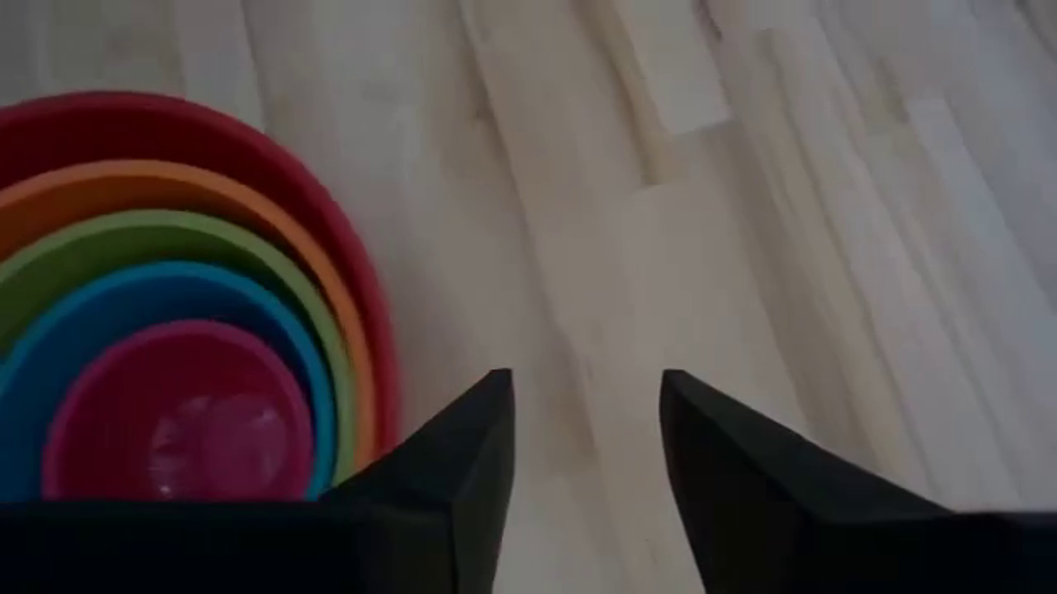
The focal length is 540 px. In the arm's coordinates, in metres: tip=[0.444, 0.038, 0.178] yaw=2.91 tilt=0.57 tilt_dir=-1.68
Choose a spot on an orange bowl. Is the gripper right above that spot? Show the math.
Orange bowl: at (78, 192)
Where the gripper would land: (576, 401)
Offset right in the picture: about -0.212 m
Offset up in the picture: about 0.085 m
Picture right, in the arm's axes = (cos(yaw), sin(yaw)) = (cos(2.91), sin(2.91)) = (-0.973, 0.230)
Picture up, in the arm's axes = (-sin(yaw), cos(yaw)) = (-0.230, -0.973)
Move = offset right * picture right + offset up * picture up = -0.212 * (-0.973, 0.230) + 0.085 * (-0.230, -0.973) = (0.187, -0.131) m
Target = tip + move = (0.444, 0.038) + (0.187, -0.131) = (0.631, -0.093) m
Length of the move = sqrt(0.187^2 + (-0.131)^2) = 0.228 m
Lined up (within 0.02 m)? 0.228 >= 0.02, so no
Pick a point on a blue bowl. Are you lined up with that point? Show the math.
Blue bowl: at (167, 291)
Where the gripper would land: (576, 401)
Offset right in the picture: about -0.186 m
Offset up in the picture: about 0.047 m
Picture right, in the arm's axes = (cos(yaw), sin(yaw)) = (cos(2.91), sin(2.91)) = (-0.973, 0.230)
Picture up, in the arm's axes = (-sin(yaw), cos(yaw)) = (-0.230, -0.973)
Move = offset right * picture right + offset up * picture up = -0.186 * (-0.973, 0.230) + 0.047 * (-0.230, -0.973) = (0.170, -0.089) m
Target = tip + move = (0.444, 0.038) + (0.170, -0.089) = (0.614, -0.051) m
Length of the move = sqrt(0.170^2 + (-0.089)^2) = 0.192 m
Lined up (within 0.02 m)? 0.192 >= 0.02, so no
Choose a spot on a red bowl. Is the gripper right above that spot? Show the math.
Red bowl: at (63, 131)
Where the gripper would land: (576, 401)
Offset right in the picture: about -0.216 m
Offset up in the picture: about 0.109 m
Picture right, in the arm's axes = (cos(yaw), sin(yaw)) = (cos(2.91), sin(2.91)) = (-0.973, 0.230)
Picture up, in the arm's axes = (-sin(yaw), cos(yaw)) = (-0.230, -0.973)
Move = offset right * picture right + offset up * picture up = -0.216 * (-0.973, 0.230) + 0.109 * (-0.230, -0.973) = (0.185, -0.156) m
Target = tip + move = (0.444, 0.038) + (0.185, -0.156) = (0.629, -0.118) m
Length of the move = sqrt(0.185^2 + (-0.156)^2) = 0.242 m
Lined up (within 0.02 m)? 0.242 >= 0.02, so no
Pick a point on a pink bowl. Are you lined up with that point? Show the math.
Pink bowl: at (182, 426)
Where the gripper would land: (576, 401)
Offset right in the picture: about -0.193 m
Offset up in the picture: about -0.015 m
Picture right, in the arm's axes = (cos(yaw), sin(yaw)) = (cos(2.91), sin(2.91)) = (-0.973, 0.230)
Picture up, in the arm's axes = (-sin(yaw), cos(yaw)) = (-0.230, -0.973)
Move = offset right * picture right + offset up * picture up = -0.193 * (-0.973, 0.230) + (-0.015) * (-0.230, -0.973) = (0.191, -0.030) m
Target = tip + move = (0.444, 0.038) + (0.191, -0.030) = (0.635, 0.008) m
Length of the move = sqrt(0.191^2 + (-0.030)^2) = 0.193 m
Lined up (within 0.02 m)? 0.193 >= 0.02, so no
